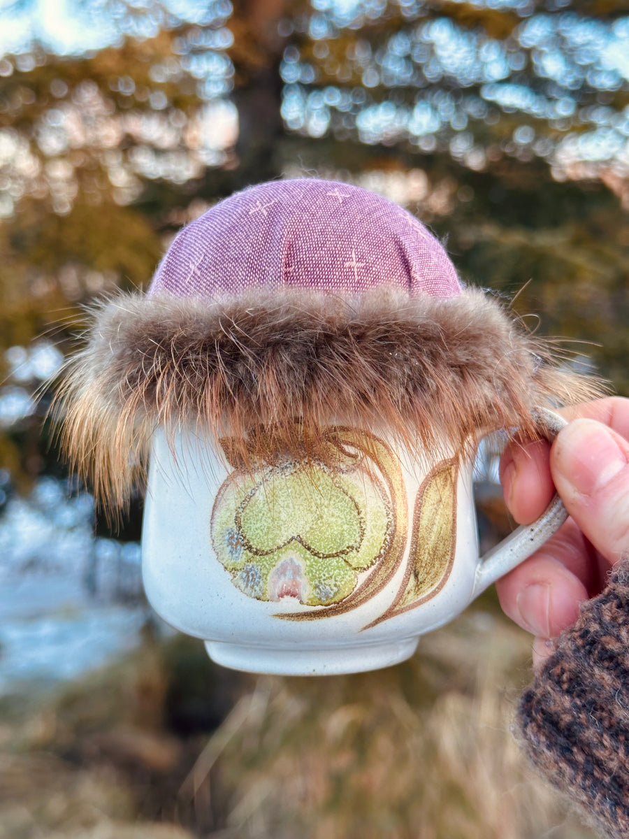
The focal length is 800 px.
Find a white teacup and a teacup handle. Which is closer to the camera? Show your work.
White teacup: pixel (320, 549), depth ≈ 17.9 cm
Teacup handle: pixel (524, 532), depth ≈ 21.4 cm
Depths: 17.9 < 21.4
Closer: white teacup
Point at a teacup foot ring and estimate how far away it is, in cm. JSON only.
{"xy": [311, 658], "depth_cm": 19.8}
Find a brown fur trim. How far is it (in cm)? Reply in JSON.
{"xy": [300, 376], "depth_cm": 17.3}
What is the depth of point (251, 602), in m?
0.18
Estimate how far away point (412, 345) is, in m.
0.18
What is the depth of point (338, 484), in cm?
17.8
